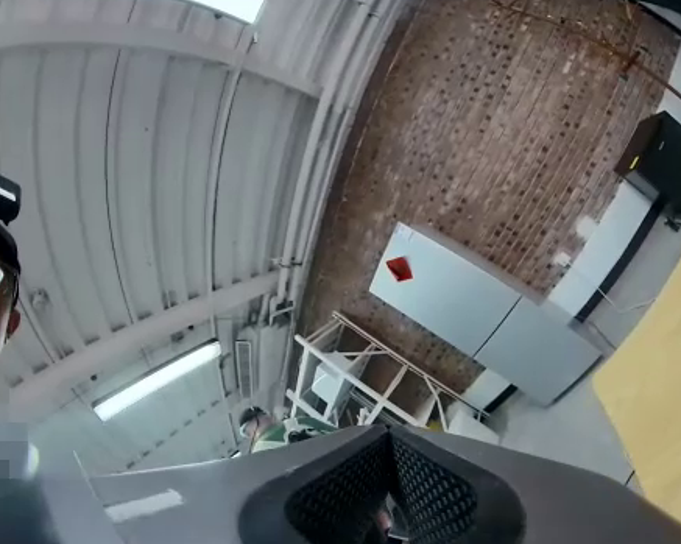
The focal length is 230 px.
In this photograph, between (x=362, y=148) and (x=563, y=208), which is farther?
(x=362, y=148)

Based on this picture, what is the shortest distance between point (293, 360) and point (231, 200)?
2.44 metres

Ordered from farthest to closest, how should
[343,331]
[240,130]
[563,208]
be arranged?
[343,331] > [240,130] > [563,208]

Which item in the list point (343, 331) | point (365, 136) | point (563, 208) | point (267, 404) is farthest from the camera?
point (267, 404)

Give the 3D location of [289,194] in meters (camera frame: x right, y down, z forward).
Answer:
(-0.540, -0.803, 2.467)

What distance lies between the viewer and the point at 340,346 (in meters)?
2.78

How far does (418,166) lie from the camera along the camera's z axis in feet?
5.93

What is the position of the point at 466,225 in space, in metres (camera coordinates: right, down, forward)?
(0.965, -0.392, 1.673)

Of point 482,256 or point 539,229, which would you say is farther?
point 482,256

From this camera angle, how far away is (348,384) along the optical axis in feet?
7.47

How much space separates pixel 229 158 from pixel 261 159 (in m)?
0.30

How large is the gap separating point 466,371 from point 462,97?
2.40 meters

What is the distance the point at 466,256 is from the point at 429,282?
28.5 cm

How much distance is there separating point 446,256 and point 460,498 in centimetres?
133.3

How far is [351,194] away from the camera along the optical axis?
88.28 inches

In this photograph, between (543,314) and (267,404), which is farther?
(267,404)

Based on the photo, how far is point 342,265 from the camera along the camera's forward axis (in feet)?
8.24

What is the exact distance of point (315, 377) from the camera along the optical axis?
89.11 inches

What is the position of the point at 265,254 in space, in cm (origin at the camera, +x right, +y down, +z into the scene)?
(-82.6, -19.5, 265.3)

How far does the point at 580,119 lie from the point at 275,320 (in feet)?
11.27

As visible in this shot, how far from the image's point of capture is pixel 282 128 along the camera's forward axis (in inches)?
78.46

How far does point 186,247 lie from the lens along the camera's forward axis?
6.131ft

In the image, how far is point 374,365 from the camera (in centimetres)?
252.7
